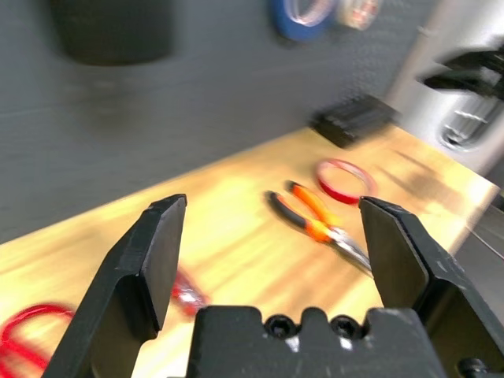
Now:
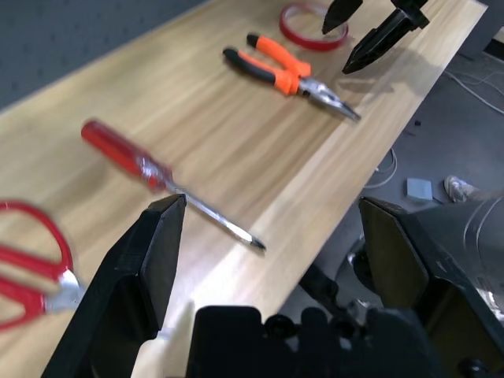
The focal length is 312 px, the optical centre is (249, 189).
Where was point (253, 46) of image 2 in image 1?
[291, 192]
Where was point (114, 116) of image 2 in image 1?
hidden
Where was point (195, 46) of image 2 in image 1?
[242, 184]
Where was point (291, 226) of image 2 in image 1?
out of view
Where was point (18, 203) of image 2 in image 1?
[62, 307]
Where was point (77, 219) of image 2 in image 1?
hidden
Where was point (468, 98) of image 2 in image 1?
[481, 248]
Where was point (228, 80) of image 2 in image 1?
[267, 220]
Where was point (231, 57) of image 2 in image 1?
[271, 200]
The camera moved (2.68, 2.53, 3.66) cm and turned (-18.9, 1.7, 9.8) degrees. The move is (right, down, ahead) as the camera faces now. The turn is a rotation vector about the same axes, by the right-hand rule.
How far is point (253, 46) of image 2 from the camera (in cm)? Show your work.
Match in image 1: (291, 192)
Lens distortion: small
Without the rotation = (291, 192) rotated by (18.9, -1.7, -9.8) degrees = (274, 79)
Parallax in y = 79 − 46 = 33 px
Pixels from centre = 79 − 189 = -110 px
Depth = (focal length × move down − pixels from centre × move ahead) / parallax = (312 × 2.53 − (-110) × 3.66) / 33 = (789.36 − (-402.6)) / 33 = 1191.96 / 33 = 36.1 cm
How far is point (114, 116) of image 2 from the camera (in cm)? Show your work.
Match in image 1: hidden, so can't triangulate
Estimated depth ≈ 28.6 cm
